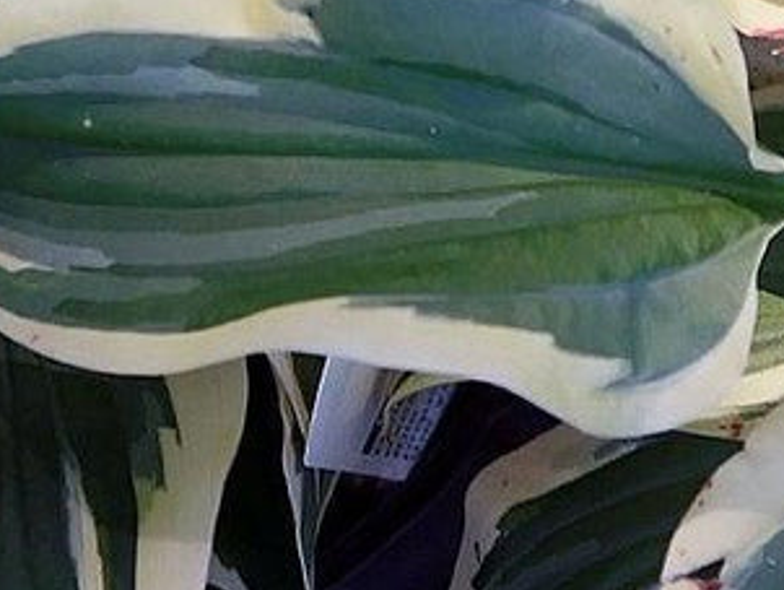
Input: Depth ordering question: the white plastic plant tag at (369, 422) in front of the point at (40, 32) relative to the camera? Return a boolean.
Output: False
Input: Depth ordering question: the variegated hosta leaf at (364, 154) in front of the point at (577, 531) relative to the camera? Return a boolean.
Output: True
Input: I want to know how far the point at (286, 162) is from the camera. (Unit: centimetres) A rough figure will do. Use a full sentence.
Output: The range from the camera to the point at (286, 162) is 46 cm.
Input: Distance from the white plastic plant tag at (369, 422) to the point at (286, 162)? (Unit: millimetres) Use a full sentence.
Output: Measured point to point, the point at (286, 162) and the white plastic plant tag at (369, 422) are 81 mm apart.
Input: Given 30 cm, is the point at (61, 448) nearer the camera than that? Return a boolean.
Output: False
